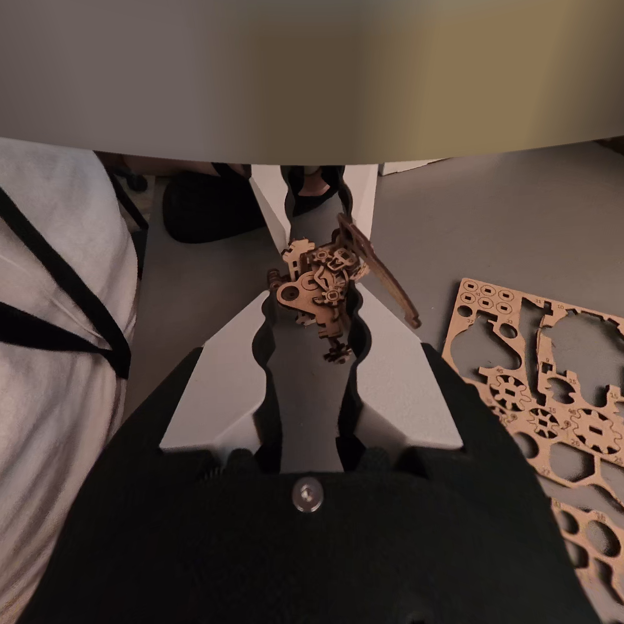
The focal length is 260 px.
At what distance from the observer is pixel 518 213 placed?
251mm

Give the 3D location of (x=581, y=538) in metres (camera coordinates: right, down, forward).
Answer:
(0.126, 0.106, 0.123)

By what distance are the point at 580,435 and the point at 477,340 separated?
0.230 feet

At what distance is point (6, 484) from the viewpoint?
0.108 meters

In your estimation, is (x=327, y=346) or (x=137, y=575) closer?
(x=137, y=575)

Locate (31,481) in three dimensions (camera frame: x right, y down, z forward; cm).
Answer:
(-12.5, 7.6, 11.7)

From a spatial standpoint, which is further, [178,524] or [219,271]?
[219,271]

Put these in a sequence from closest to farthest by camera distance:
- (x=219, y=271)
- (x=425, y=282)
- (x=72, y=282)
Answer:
(x=72, y=282) → (x=425, y=282) → (x=219, y=271)

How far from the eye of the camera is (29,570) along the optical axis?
0.410 ft

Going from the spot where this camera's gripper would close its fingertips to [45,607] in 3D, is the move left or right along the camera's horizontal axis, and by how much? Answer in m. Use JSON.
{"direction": "left", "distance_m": 0.040}

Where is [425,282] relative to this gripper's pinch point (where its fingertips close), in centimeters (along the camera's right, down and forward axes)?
(9.6, -1.1, 6.3)

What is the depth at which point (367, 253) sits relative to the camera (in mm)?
134

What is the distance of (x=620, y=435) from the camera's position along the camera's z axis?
0.470ft

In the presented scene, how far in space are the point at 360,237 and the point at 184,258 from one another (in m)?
0.194

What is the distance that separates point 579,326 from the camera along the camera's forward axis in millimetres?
184

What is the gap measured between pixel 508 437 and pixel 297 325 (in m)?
0.154

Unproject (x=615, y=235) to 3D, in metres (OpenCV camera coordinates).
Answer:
(0.261, -0.066, 0.226)

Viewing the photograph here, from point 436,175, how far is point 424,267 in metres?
0.143

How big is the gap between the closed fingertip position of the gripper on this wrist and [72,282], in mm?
141

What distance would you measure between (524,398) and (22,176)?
0.319 m

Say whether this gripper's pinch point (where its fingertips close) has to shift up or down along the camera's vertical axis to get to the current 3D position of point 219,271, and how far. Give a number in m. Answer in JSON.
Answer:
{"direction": "up", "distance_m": 0.024}

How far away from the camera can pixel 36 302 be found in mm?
139

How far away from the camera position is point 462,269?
0.721ft

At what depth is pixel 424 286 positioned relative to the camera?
21.4cm

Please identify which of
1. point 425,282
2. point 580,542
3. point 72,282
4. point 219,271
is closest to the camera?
point 580,542

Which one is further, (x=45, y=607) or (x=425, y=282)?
(x=425, y=282)
